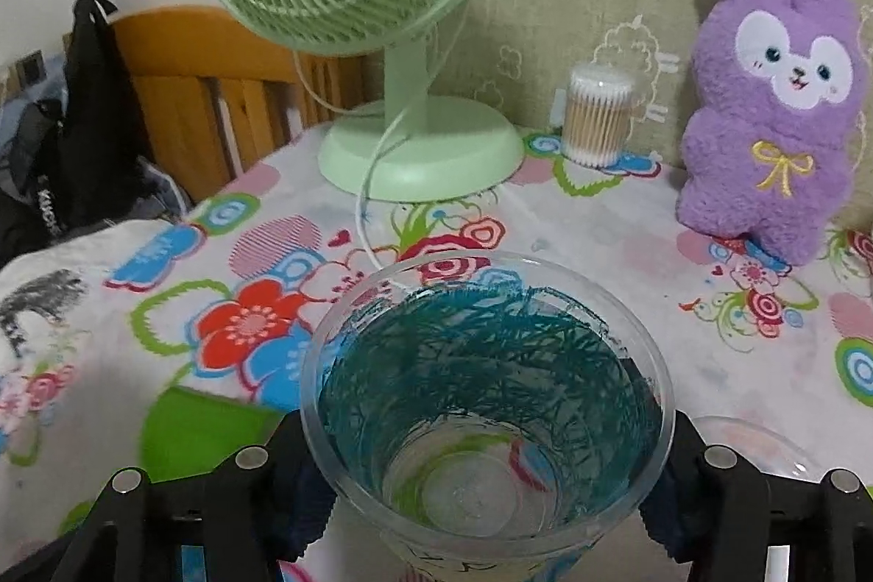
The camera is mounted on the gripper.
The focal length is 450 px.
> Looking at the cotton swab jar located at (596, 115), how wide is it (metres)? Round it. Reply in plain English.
The cotton swab jar located at (596, 115) measures 0.05 m across.
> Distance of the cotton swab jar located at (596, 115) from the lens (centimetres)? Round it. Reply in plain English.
Measured from the camera, the cotton swab jar located at (596, 115) is 34 cm away.
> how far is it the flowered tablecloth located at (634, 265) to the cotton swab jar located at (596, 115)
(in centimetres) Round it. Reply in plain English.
distance from the flowered tablecloth located at (634, 265) to the cotton swab jar located at (596, 115) is roughly 14 cm
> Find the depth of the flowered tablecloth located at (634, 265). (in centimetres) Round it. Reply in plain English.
From where the picture was taken, the flowered tablecloth located at (634, 265) is about 27 cm away.
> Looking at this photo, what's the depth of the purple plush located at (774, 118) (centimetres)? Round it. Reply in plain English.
The camera is separated from the purple plush located at (774, 118) by 24 cm.
